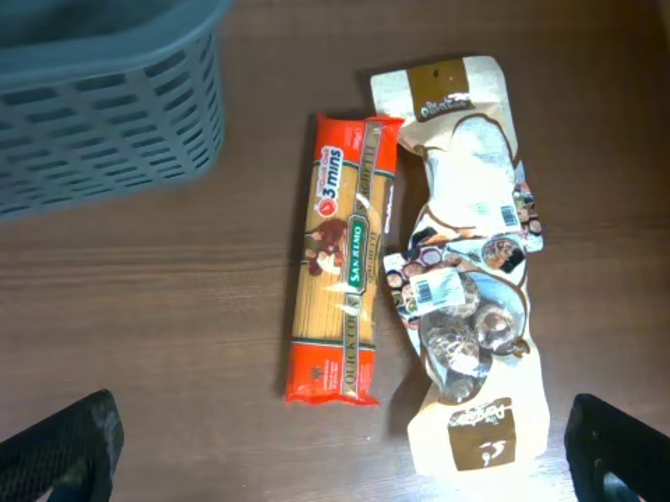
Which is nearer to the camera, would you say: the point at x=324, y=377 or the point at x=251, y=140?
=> point at x=324, y=377
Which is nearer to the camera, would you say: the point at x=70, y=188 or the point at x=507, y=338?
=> point at x=70, y=188
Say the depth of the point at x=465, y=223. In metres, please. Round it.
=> 0.48
